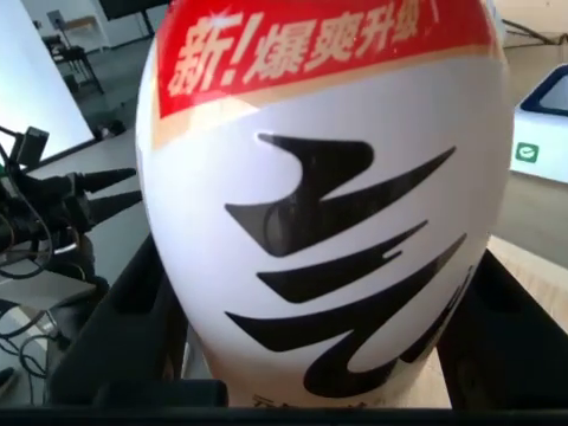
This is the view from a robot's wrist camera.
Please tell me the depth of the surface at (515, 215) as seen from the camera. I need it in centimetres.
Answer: The range from the camera to the surface at (515, 215) is 33.6 centimetres.
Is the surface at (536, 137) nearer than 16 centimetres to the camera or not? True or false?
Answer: False
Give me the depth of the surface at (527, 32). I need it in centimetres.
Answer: The range from the camera to the surface at (527, 32) is 67.0 centimetres.
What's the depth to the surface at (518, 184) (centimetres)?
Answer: The surface at (518, 184) is at a depth of 36.5 centimetres.
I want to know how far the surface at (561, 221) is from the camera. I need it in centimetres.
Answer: From the viewpoint of this photo, the surface at (561, 221) is 31.7 centimetres away.
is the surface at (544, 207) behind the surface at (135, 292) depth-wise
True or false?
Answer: True
